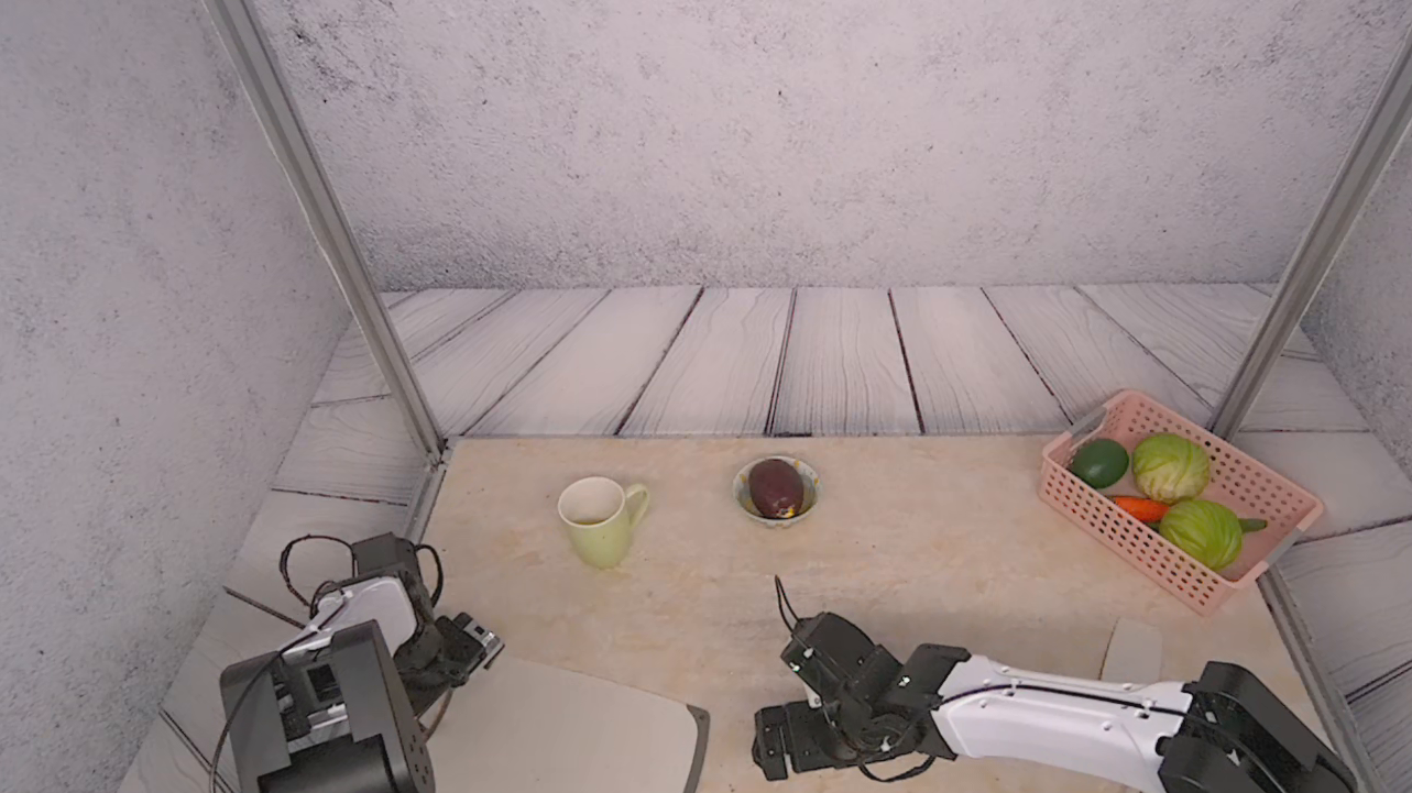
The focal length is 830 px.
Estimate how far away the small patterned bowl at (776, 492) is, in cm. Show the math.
Opposite edges: (733, 492), (819, 492)
Real size ~ 11.6 cm
Apparent size = 819 - 733 = 86 px
Distance from the camera = focal length * real size / apparent size = 830 * 11.6 / 86 = 112.0 cm
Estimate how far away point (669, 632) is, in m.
1.024
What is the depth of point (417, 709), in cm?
84.9
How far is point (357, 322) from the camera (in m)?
1.074
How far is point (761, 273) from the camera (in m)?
1.067
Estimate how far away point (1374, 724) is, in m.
0.956
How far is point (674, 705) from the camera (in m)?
0.957
